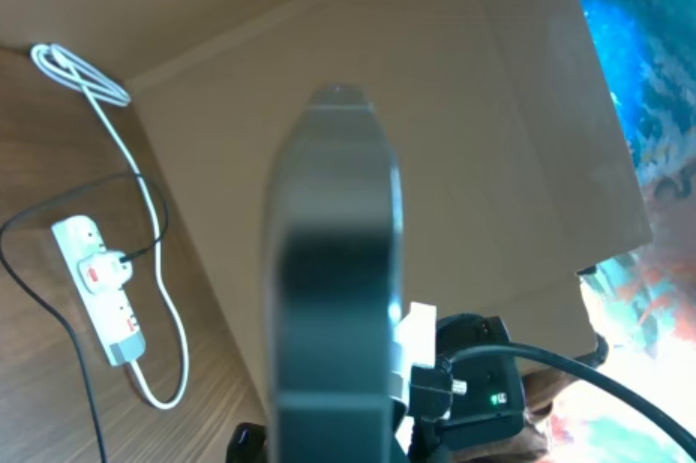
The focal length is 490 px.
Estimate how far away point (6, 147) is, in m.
0.589
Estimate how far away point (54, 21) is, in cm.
64.4
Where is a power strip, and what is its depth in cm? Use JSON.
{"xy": [77, 234], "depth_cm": 61.5}
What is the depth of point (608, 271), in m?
2.135
